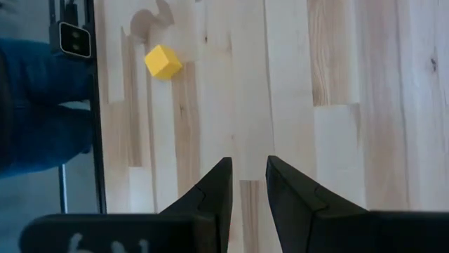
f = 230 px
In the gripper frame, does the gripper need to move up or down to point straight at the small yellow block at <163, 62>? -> up
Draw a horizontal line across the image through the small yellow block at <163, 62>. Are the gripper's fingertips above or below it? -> below
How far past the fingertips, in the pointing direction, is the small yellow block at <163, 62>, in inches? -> around 7.6 inches
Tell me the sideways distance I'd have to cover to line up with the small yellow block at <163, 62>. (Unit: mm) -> left: 89 millimeters
